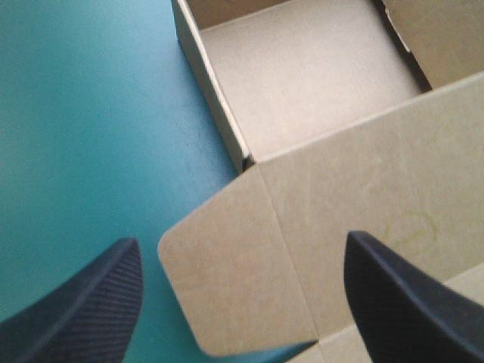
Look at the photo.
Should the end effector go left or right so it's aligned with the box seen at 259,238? right
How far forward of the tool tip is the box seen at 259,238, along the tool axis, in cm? 16.3
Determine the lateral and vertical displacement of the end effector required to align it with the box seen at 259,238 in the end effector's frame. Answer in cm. 1.7 to the right, 9.5 down
